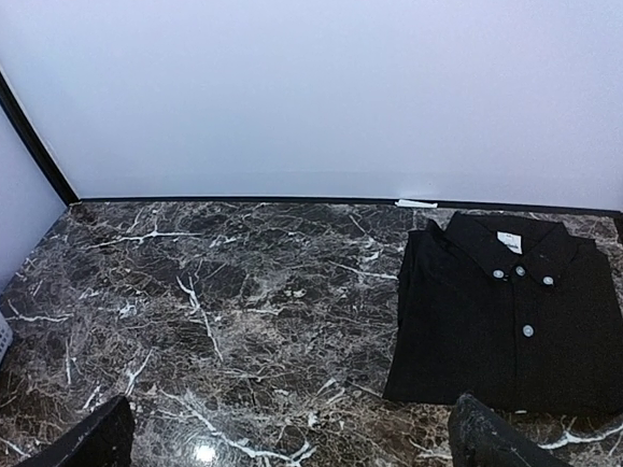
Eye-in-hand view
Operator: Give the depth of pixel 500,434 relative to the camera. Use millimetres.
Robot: Approx. 70 millimetres
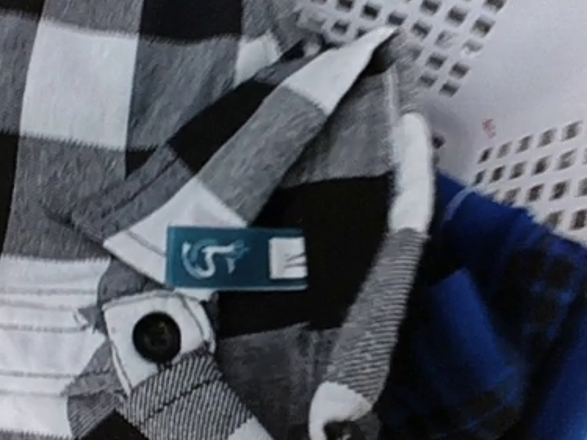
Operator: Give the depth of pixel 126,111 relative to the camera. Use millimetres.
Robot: Approx. 162 millimetres
